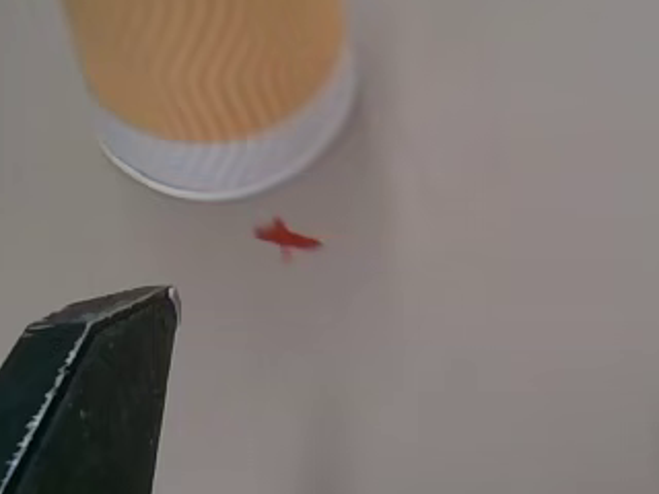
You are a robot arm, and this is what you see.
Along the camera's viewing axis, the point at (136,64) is 19.2 cm out.
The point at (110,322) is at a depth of 8.1 cm.
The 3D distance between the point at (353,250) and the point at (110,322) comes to 11.8 cm.
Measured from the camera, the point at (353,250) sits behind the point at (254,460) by 2.9 cm.
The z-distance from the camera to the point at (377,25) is 23.7 cm.
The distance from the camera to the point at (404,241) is 19.7 cm.
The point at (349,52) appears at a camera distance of 22.6 cm.
